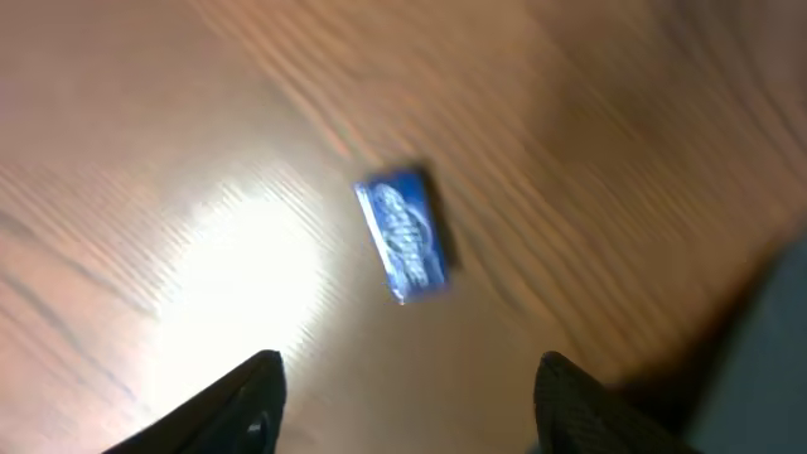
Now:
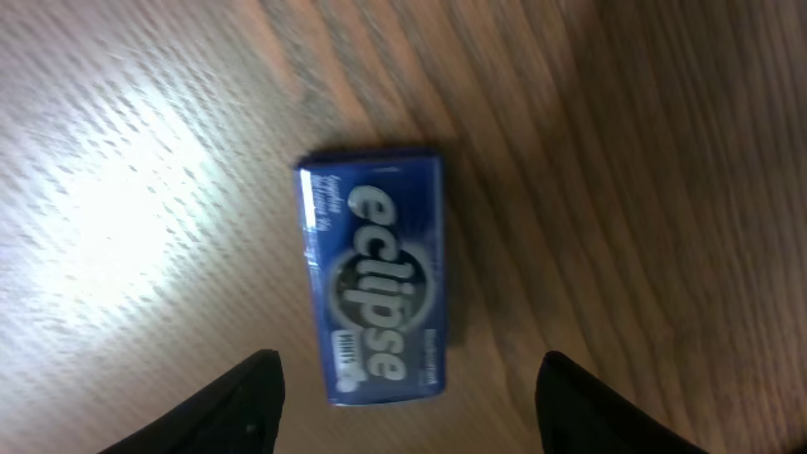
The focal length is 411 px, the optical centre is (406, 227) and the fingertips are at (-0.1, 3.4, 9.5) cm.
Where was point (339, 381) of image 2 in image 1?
[393, 278]
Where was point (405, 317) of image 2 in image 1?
[419, 245]
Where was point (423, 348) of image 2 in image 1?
[432, 261]
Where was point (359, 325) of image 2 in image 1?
[398, 252]
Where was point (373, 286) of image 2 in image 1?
[400, 232]
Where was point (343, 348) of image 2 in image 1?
[391, 261]
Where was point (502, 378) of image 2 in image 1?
[492, 287]
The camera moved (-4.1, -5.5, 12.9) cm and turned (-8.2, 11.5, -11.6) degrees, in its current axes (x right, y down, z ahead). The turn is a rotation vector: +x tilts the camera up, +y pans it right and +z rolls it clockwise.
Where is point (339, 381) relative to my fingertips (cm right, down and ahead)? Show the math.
Same point in image 1: (393, 278)
Lens distortion: small
With the camera's turn undone = (393, 278) rotated by (8.2, -11.5, 11.6) degrees = (305, 208)
Parallax in y = 208 - 381 = -173 px
Pixels from centre = 208 - 227 = -19 px
Depth = (focal length × move down - pixels from centre × move ahead) / parallax = (411 × (-5.5) - (-19) × 12.9) / (-173) = (-2260.5 - (-245.1)) / (-173) = -2015.4 / (-173) = 11.6 cm
Right of the camera = (x - centre x) × depth / focal length = (339 - 406) × 11.6 / 411 = -1.9 cm
Down from the camera = (y - centre y) × depth / focal length = (381 - 227) × 11.6 / 411 = 4.3 cm
From the fingertips = (right, down, depth) - fingertips = (-1.9, 4.3, 11.6) - (-0.1, 3.4, 9.5) = (-1.8, 0.9, 2.1) cm
If I closed now, would that point be between the fingertips? no
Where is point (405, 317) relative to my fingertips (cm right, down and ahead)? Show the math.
Same point in image 1: (419, 245)
Lens distortion: small
With the camera's turn undone = (419, 245) rotated by (8.2, -11.5, 11.6) degrees = (338, 180)
Parallax in y = 180 - 317 = -137 px
Pixels from centre = 180 - 227 = -47 px
Depth = (focal length × move down - pixels from centre × move ahead) / parallax = (411 × (-5.5) - (-47) × 12.9) / (-137) = (-2260.5 - (-606.3)) / (-137) = -1654.2 / (-137) = 12.1 cm
Right of the camera = (x - centre x) × depth / focal length = (405 - 406) × 12.1 / 411 = 0.0 cm
Down from the camera = (y - centre y) × depth / focal length = (317 - 227) × 12.1 / 411 = 2.6 cm
From the fingertips = (right, down, depth) - fingertips = (0.0, 2.6, 12.1) - (-0.1, 3.4, 9.5) = (0.1, -0.8, 2.6) cm
If I closed now, would that point be between the fingertips? no
